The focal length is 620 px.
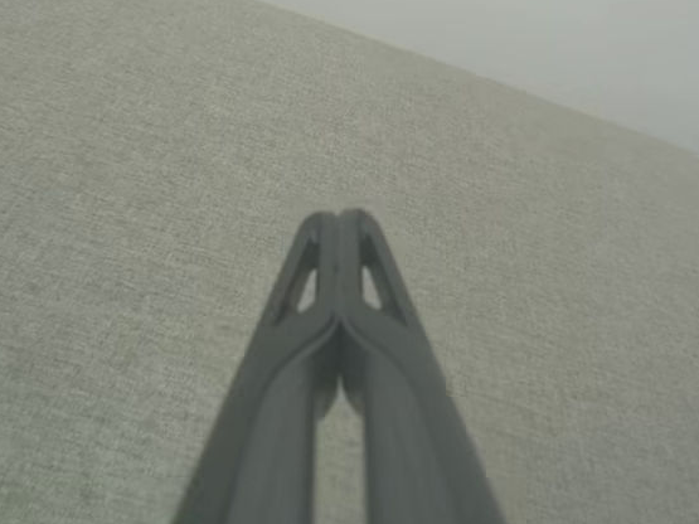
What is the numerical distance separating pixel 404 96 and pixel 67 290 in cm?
24.9

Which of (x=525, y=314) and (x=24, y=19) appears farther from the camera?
(x=24, y=19)

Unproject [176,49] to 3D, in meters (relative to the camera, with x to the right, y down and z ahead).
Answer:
(-0.099, -0.123, 0.349)

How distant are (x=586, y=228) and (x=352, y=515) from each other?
0.214 meters

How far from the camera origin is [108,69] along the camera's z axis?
0.311 meters

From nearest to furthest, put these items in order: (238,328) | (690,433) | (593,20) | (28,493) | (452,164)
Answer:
(28,493), (238,328), (690,433), (452,164), (593,20)

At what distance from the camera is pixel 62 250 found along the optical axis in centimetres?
22.8

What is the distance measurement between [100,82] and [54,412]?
0.576ft

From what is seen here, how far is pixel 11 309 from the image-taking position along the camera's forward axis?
8.18 inches

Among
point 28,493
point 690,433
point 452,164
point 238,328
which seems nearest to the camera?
point 28,493

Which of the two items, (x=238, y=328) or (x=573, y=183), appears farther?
(x=573, y=183)

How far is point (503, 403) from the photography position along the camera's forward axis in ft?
0.792

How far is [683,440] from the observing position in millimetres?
255

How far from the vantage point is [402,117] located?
368mm

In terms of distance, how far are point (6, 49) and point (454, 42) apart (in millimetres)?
476

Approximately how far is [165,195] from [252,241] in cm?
4.2

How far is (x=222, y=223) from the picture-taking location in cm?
25.8

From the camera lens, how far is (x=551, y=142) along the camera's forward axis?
0.406 meters

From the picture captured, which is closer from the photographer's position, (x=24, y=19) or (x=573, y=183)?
(x=24, y=19)

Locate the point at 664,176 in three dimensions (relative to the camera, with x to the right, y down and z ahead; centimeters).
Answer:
(22.2, -6.0, 42.3)

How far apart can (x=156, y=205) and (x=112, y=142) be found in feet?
0.142

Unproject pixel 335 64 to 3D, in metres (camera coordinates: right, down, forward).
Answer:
(-0.008, -0.131, 0.397)

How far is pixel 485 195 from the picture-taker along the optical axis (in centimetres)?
33.0
